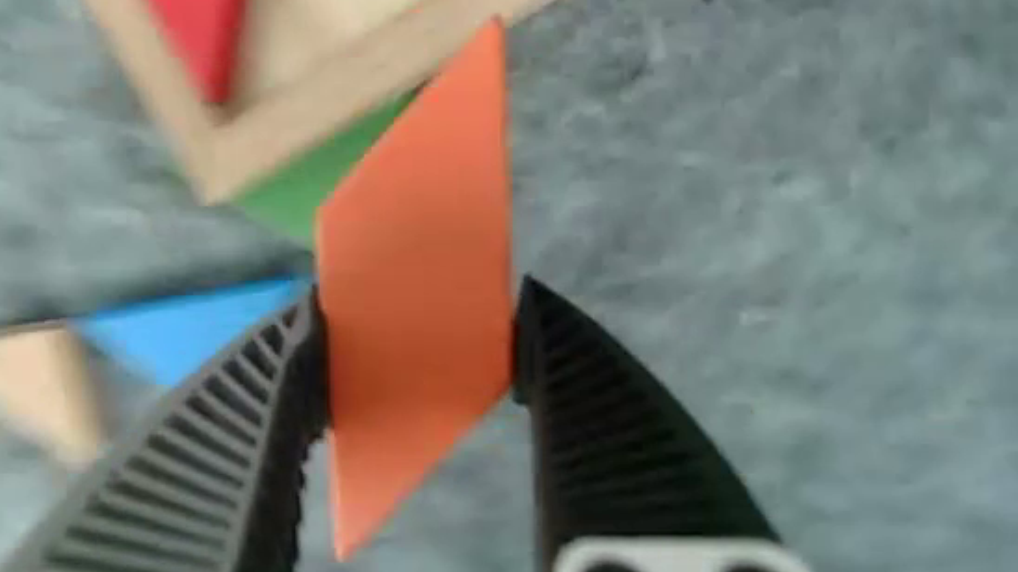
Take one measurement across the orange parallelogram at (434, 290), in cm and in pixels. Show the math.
True size ~ 2.7 cm
Opposite edges: (319, 294), (511, 288)
Apparent size = sqrt((511 - 319)**2 + (294 - 288)**2) = 192 px
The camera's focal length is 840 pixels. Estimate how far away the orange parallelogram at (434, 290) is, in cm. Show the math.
Depth = focal length * true size / apparent size = 840 * 2.7 / 192 = 11.8 cm
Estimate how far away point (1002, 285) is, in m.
0.15
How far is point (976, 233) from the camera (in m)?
0.15
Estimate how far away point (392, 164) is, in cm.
11.5
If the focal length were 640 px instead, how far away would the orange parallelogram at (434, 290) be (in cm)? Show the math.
Depth = focal length * true size / apparent size = 640 * 2.7 / 192 = 9.0 cm
